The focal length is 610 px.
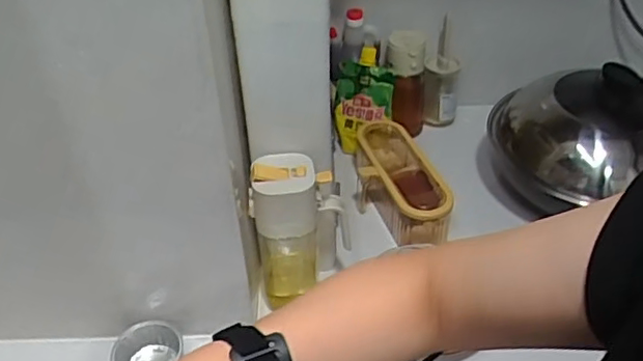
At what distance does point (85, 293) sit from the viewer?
70.1 centimetres

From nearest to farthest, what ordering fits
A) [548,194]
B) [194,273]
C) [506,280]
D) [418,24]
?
[506,280] → [194,273] → [548,194] → [418,24]

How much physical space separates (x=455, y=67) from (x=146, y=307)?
0.602 m

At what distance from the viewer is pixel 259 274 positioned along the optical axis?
804 millimetres

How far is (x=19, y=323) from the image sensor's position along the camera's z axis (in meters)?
0.723

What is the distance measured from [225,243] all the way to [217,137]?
138 mm

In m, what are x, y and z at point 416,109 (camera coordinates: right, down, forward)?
(0.157, -0.118, 1.016)

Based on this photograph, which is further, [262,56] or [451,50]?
[451,50]

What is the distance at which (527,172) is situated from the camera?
2.826 feet

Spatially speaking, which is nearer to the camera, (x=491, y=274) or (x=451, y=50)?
(x=491, y=274)

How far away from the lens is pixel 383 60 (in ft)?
3.165

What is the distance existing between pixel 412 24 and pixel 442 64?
0.922 ft

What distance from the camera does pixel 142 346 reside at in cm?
72.8

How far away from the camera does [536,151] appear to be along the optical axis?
2.840 feet

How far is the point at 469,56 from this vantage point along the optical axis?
3.422ft

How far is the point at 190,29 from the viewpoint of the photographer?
1.645 ft

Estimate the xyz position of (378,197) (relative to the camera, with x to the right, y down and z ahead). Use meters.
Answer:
(0.086, 0.026, 0.933)

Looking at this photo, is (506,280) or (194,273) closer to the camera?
(506,280)

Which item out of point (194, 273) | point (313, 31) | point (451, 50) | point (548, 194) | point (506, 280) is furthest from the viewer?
point (451, 50)

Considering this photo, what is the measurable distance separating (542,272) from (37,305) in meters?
0.587

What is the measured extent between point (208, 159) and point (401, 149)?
17.05 inches

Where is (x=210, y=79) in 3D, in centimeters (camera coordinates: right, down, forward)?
(-9.6, -8.7, 52.9)

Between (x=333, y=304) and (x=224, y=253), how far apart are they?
0.985 ft
